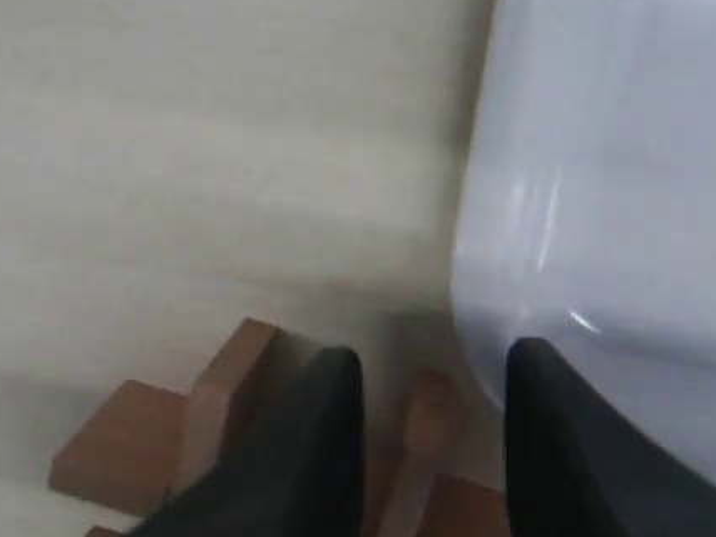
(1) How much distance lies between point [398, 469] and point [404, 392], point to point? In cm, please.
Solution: They're about 1.3 cm apart.
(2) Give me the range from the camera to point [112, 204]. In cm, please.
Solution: Its depth is about 14.1 cm.
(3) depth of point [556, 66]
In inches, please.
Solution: It's roughly 4.8 in from the lens.
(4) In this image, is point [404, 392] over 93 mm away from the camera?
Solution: Yes
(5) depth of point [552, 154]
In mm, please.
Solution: I'd estimate 125 mm.
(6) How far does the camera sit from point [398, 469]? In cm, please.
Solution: The camera is 14.0 cm from point [398, 469].
